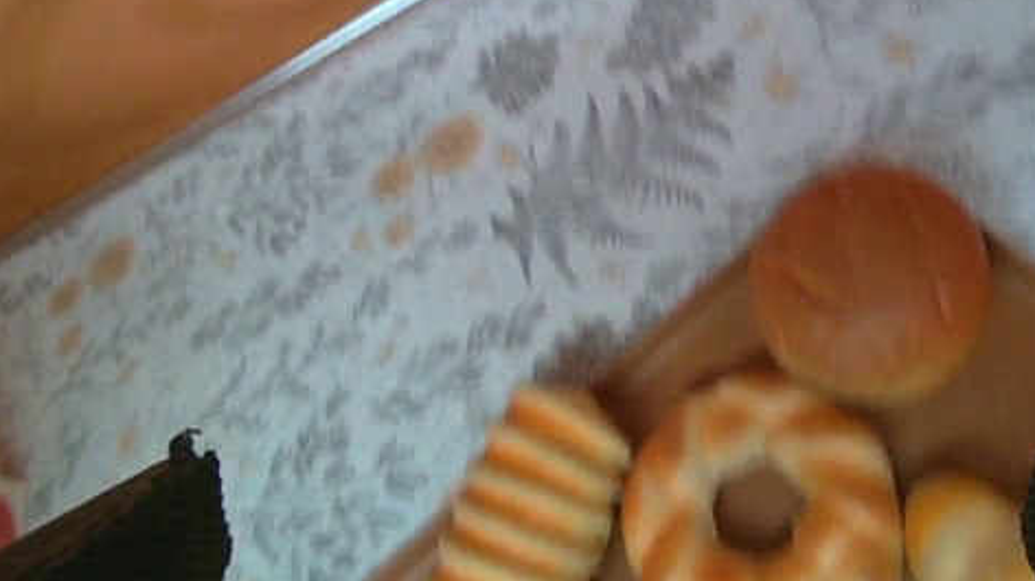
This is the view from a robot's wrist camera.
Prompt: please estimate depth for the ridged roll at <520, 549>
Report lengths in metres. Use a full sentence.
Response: Measured from the camera, the ridged roll at <520, 549> is 0.315 metres away.

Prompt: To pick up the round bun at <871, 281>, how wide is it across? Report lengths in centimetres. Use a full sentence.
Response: The true width of the round bun at <871, 281> is 8.8 centimetres.

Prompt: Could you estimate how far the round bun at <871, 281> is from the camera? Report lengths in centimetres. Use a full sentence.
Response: In this image, the depth of the round bun at <871, 281> is roughly 30.9 centimetres.

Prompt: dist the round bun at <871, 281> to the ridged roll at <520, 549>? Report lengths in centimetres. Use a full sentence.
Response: In the real scene, the round bun at <871, 281> and the ridged roll at <520, 549> are separated by 16.2 centimetres, point to point.

